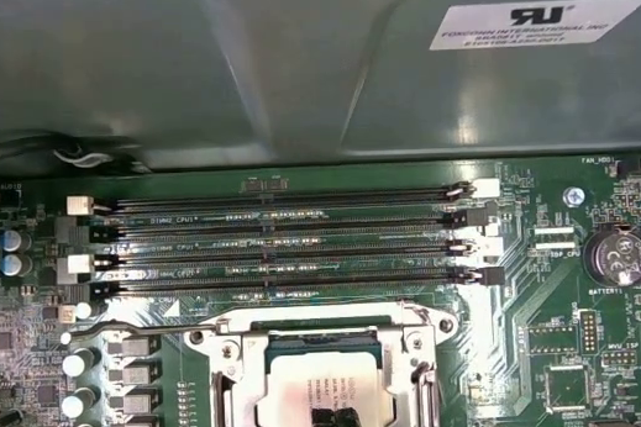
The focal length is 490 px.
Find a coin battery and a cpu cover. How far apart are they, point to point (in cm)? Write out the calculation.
Coin battery: at (615, 254), depth ≈ 18.0 cm
Cpu cover: at (229, 389), depth ≈ 18.1 cm
Offset in the image plane ≈ 15.2 cm
Depth offset = 18.1 − 18.0 = 0.1 cm
Distance = √(offset in the image plane² + depth offset²) = √(15.2² + 0.1²) = 15.2 cm
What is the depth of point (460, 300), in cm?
18.5
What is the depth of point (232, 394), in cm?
17.8
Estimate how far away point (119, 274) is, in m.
0.18
